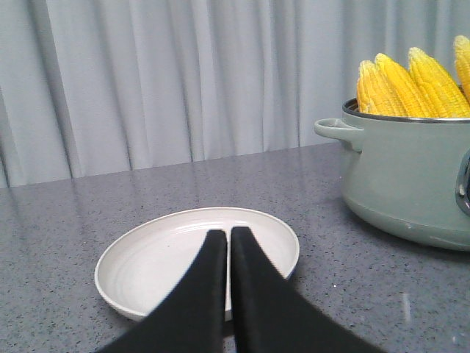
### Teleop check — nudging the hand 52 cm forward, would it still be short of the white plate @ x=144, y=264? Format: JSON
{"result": false}

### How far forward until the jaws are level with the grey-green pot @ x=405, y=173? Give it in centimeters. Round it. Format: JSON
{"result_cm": 21}

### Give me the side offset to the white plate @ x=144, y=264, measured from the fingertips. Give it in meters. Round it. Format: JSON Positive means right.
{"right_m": -0.08}

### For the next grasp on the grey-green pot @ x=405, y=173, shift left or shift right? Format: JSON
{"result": "right"}

